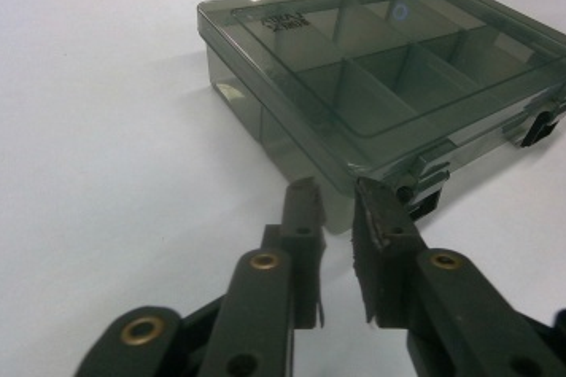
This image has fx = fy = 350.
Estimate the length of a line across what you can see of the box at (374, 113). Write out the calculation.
Real size ≈ 18.6 cm
Edge pixels: (236, 113), (565, 113)
Size in the image = 565 - 236 = 329 px
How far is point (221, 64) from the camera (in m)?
0.181
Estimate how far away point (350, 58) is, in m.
0.172
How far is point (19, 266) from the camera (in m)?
0.126
